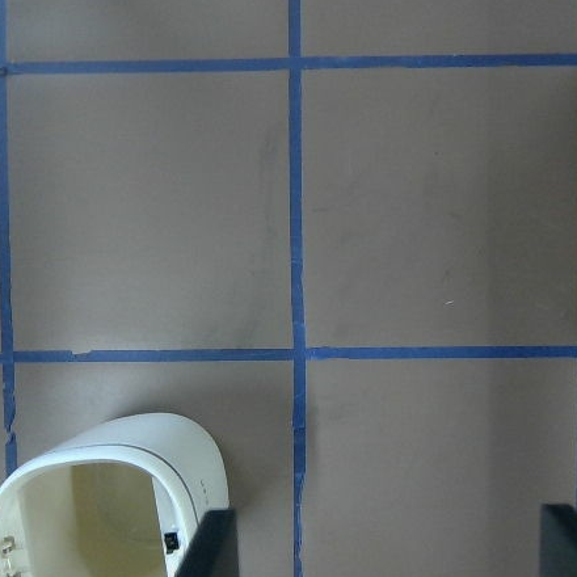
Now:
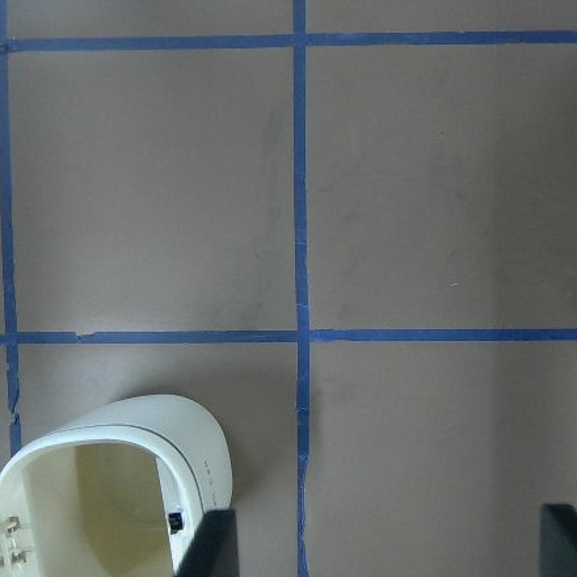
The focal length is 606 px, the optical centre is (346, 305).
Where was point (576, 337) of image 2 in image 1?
[570, 354]
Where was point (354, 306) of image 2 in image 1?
[350, 324]
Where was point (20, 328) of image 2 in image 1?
[16, 347]
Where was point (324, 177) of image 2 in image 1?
[320, 197]
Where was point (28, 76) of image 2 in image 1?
[27, 98]
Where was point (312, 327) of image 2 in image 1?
[308, 345]
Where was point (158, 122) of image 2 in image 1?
[155, 143]
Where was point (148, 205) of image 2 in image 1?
[146, 224]
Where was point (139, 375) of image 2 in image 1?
[135, 394]
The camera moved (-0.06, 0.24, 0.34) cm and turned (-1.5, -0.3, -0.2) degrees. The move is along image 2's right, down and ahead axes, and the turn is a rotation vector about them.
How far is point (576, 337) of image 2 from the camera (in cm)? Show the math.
Match in image 1: (570, 354)
Lens distortion: small
With the camera's turn undone = (570, 354) rotated by (1.5, 0.3, 0.2) degrees = (573, 339)
Shift in x = 573 - 576 = -3 px, too small to triangulate
Estimated depth ~ 49.9 cm
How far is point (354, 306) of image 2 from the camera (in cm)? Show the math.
Match in image 1: (350, 324)
Lens distortion: small
With the camera's turn undone = (350, 324) rotated by (1.5, 0.3, 0.2) degrees = (353, 308)
Shift in y = 308 - 306 = 2 px, too small to triangulate
Estimated depth ~ 50.0 cm
